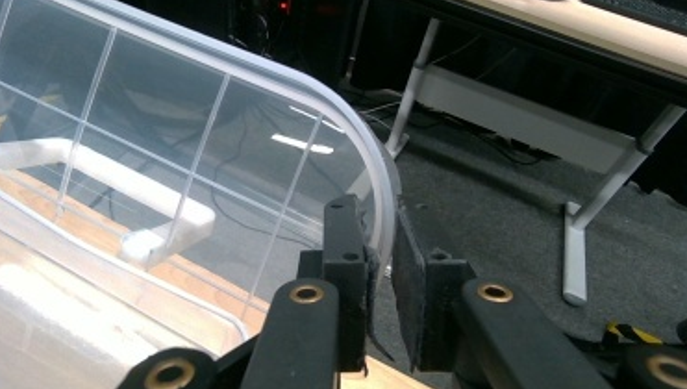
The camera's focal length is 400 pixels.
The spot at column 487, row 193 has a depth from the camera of 1.56 m.
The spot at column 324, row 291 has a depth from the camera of 0.07 m.
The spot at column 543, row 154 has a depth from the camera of 1.78 m.
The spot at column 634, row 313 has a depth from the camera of 1.26 m.
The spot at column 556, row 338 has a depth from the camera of 0.06 m.
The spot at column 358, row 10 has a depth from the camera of 1.62 m.
